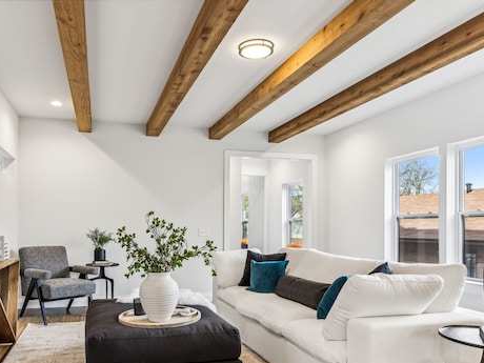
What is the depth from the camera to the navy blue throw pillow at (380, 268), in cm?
281.2
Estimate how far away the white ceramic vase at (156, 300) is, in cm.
264.5
